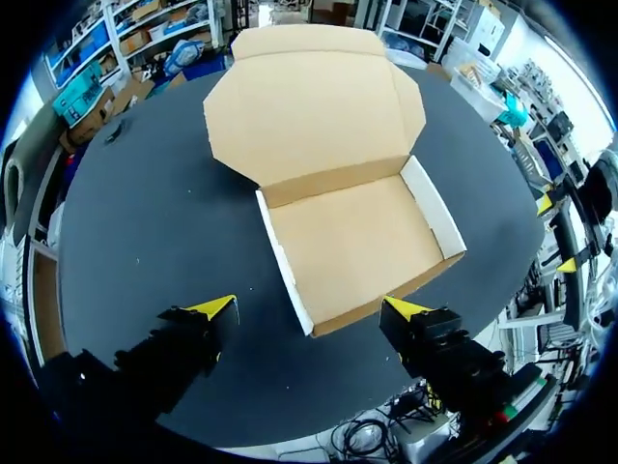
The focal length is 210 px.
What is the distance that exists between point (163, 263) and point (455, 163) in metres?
0.467

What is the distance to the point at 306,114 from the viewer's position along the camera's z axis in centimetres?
17.5

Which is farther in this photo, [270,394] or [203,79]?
[203,79]

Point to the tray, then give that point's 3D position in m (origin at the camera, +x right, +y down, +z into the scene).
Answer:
(361, 242), at (0.055, 0.016, 0.216)

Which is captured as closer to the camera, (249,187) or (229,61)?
(249,187)

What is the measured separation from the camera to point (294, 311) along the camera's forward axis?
0.609 ft

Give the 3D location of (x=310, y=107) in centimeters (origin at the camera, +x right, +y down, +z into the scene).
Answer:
(0.0, -11.6, 17.4)

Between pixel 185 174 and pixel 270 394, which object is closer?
pixel 270 394

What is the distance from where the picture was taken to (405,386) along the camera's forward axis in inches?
6.21

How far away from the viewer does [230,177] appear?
9.32 inches

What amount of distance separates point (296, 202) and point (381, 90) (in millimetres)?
168

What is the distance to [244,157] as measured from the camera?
171 millimetres

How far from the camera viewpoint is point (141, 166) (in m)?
0.237

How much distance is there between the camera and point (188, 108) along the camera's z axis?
0.293 metres

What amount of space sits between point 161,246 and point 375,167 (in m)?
0.272

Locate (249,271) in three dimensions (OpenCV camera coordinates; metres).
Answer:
(-0.062, 0.045, 0.197)

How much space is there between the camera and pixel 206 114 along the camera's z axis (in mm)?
147

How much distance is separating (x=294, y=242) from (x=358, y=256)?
6.9 cm
